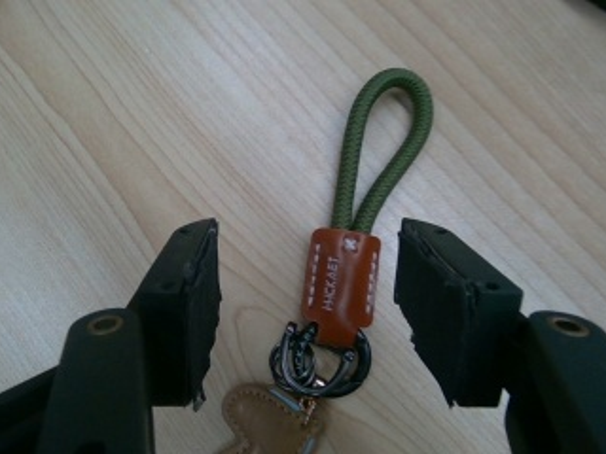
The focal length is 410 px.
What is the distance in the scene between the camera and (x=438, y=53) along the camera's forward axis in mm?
168

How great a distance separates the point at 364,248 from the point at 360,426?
63 millimetres

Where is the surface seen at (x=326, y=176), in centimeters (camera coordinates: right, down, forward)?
(0.9, -1.9, 16.0)

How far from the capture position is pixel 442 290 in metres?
0.081

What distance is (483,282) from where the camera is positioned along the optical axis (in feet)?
0.242

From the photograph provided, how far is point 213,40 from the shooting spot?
0.549 ft

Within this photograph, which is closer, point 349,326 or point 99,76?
point 349,326

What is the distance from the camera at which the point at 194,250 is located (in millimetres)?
84

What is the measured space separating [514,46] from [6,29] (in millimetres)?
211

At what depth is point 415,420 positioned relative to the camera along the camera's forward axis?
14.7 centimetres

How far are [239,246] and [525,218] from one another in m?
0.107

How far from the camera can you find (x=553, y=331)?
2.65 inches

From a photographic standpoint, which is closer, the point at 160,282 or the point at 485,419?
the point at 160,282

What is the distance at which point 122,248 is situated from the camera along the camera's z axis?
0.505ft

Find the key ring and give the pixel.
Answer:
[345, 275]

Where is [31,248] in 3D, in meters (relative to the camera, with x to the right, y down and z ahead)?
(-0.106, 0.009, 0.153)

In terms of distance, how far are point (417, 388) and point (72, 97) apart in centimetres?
17.6

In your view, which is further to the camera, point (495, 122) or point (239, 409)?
point (495, 122)
